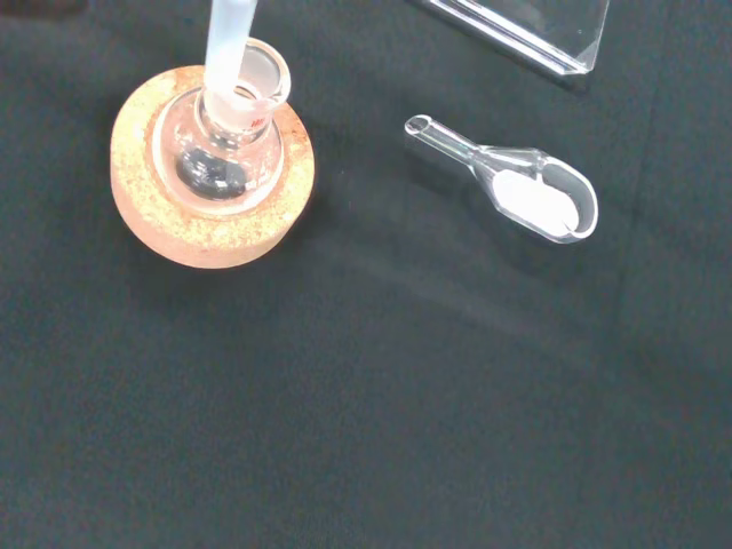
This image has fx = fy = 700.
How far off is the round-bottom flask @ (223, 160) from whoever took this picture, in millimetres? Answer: 263 mm.
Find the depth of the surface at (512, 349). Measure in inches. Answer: 13.2 in.
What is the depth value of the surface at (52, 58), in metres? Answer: 0.294 m.
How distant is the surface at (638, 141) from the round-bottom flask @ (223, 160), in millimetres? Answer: 250 mm.
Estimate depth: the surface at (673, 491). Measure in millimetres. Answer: 346 mm.
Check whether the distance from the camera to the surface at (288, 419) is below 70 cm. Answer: Yep.
